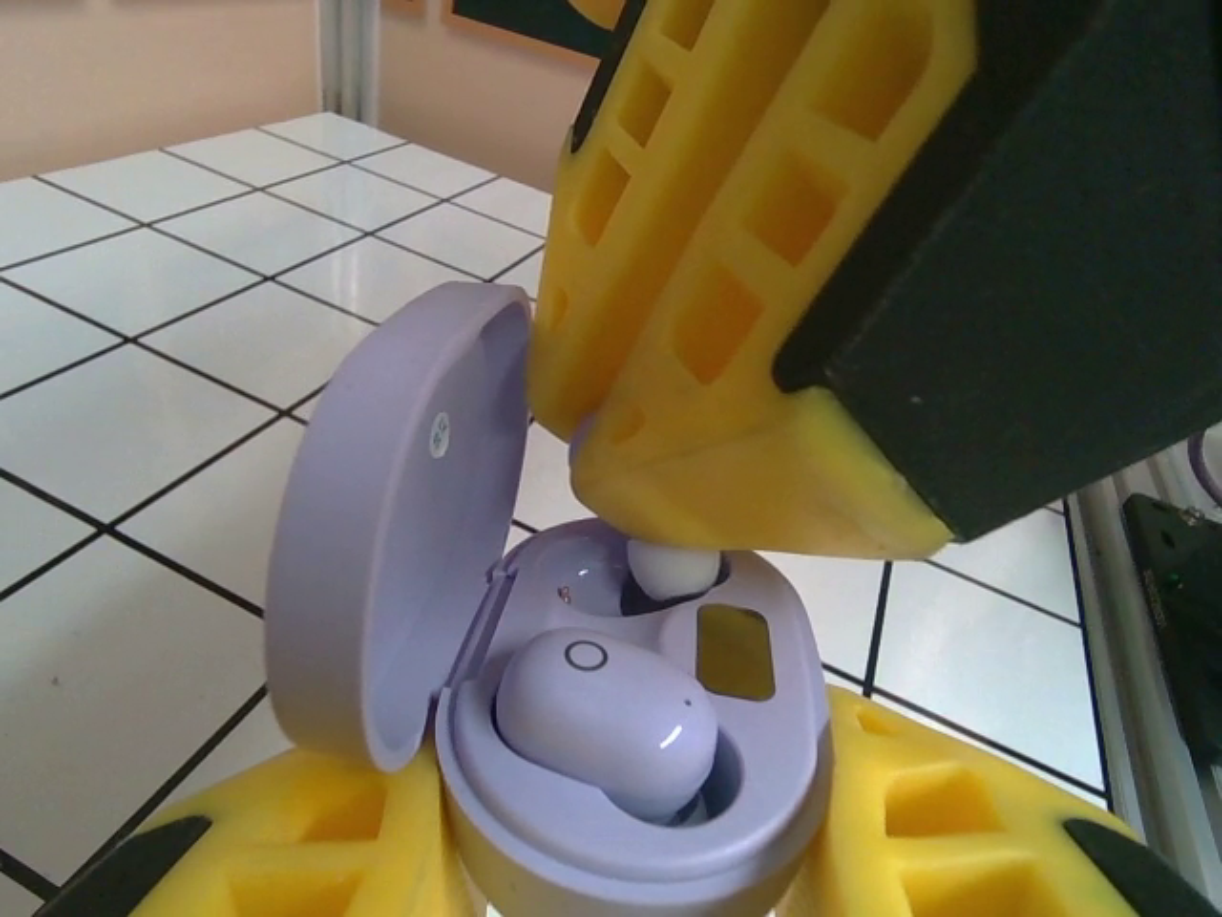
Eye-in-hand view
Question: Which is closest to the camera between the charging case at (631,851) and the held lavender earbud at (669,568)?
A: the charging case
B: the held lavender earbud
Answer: A

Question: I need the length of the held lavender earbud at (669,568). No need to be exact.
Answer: 1 centimeter

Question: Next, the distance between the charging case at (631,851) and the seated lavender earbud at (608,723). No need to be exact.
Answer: 1 centimeter

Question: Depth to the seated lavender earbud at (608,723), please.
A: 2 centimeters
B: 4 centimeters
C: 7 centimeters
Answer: C

